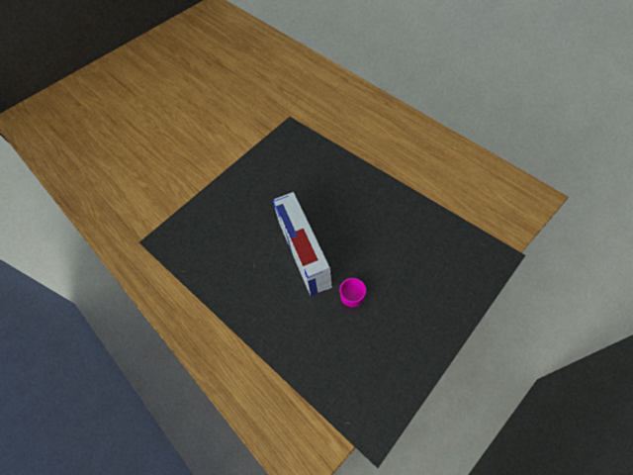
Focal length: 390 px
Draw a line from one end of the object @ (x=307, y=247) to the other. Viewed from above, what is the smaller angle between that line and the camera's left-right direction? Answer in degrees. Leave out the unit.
68
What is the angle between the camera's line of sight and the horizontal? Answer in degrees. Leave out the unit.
60
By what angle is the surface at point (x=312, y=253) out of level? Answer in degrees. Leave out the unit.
0
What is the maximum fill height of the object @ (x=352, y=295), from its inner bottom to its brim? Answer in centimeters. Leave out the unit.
2
